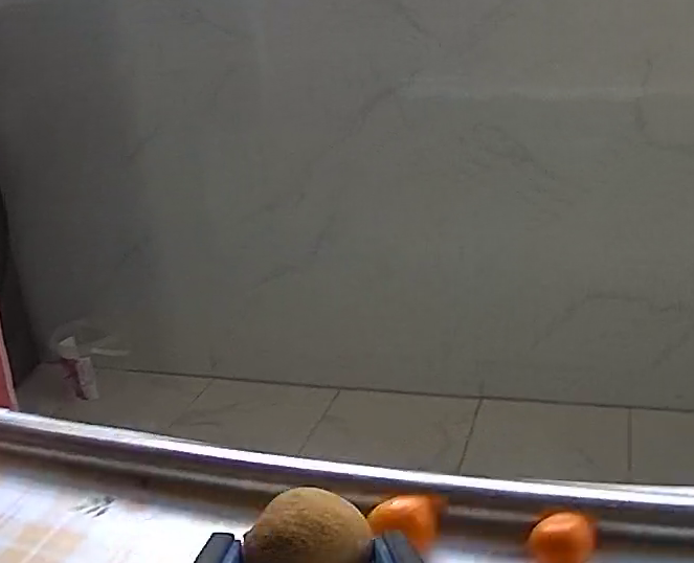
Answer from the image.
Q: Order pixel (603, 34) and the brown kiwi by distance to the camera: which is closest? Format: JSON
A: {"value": "brown kiwi"}
